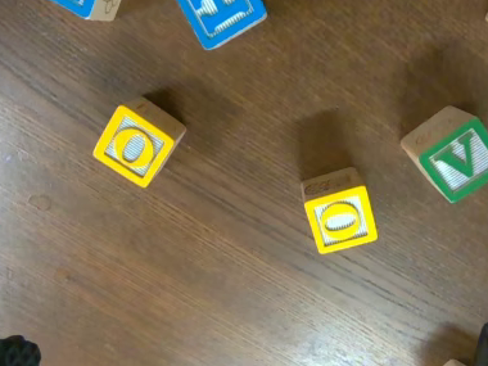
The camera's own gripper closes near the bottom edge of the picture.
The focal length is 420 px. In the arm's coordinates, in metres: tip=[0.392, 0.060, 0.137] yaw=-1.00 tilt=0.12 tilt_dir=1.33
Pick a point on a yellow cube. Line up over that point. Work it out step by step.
Yellow cube: pixel (335, 194)
Going straight down, the gripper lands at: (263, 175)
Offset right in the picture ≈ 0.035 m
Offset up in the picture ≈ 0.001 m
Picture right, in the arm's axes = (cos(yaw), sin(yaw)) = (cos(-1.00), sin(-1.00)) = (0.540, -0.841)
Picture up, in the arm's axes = (-sin(yaw), cos(yaw)) = (0.841, 0.540)
Move = offset right × picture right + offset up × picture up = 0.035 × (0.540, -0.841) + 0.001 × (0.841, 0.540) = (0.020, -0.029) m
Goal = tip + move = (0.392, 0.060) + (0.020, -0.029) = (0.412, 0.031) m
Distance to move = √(0.020² + (-0.029)²) = 0.035 m
Lined up already (within 0.02 m)? 0.035 ≥ 0.02, so no
